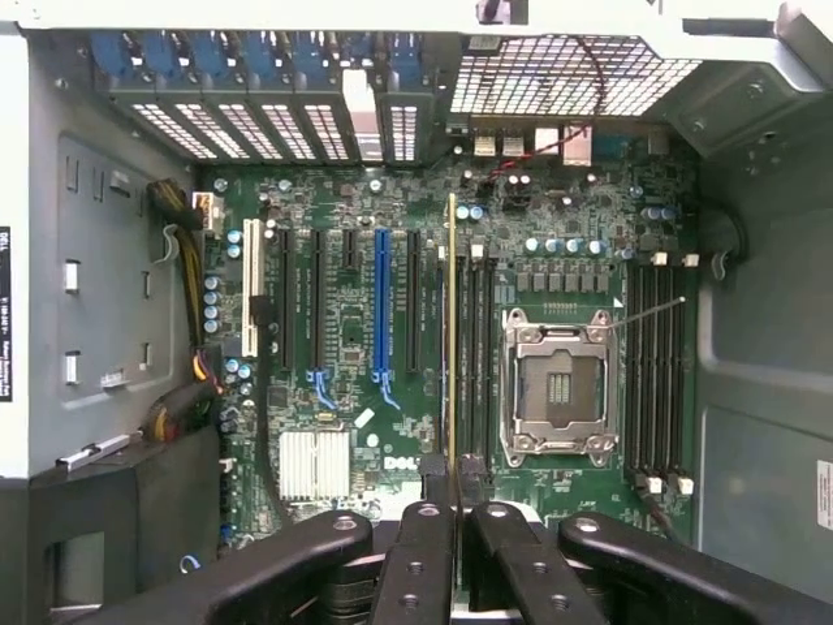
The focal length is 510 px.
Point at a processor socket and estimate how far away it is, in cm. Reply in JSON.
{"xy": [556, 367], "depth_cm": 33.3}
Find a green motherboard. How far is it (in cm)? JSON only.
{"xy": [562, 246], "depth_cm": 33.4}
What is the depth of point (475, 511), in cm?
11.4
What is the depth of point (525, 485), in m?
0.34
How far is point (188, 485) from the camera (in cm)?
26.7
